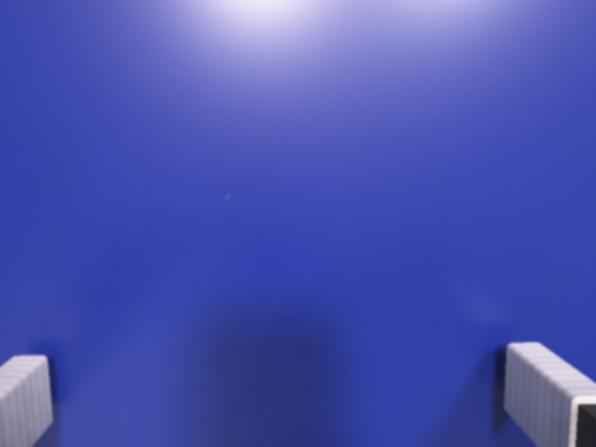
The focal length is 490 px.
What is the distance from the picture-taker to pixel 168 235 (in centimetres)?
11.6

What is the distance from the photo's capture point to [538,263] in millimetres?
123

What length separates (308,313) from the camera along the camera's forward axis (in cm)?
12.1

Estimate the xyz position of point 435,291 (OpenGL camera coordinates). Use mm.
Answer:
(34, -17, -122)

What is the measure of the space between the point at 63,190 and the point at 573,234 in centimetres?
12.2

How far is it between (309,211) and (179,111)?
38 millimetres

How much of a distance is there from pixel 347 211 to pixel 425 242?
0.021 m

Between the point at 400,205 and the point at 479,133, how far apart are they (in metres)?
0.025

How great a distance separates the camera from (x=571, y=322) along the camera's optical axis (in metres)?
0.126

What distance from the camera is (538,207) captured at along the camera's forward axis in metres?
0.121

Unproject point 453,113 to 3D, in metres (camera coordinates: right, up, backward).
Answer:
(0.036, 0.026, -0.116)

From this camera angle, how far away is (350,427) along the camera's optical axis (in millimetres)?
126

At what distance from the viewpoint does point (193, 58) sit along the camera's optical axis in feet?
0.361

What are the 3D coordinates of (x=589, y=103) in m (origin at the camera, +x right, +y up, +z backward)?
(0.068, 0.028, -0.118)

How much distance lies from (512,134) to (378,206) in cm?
3.6

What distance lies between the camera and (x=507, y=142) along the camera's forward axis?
118 millimetres

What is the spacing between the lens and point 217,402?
0.403 ft
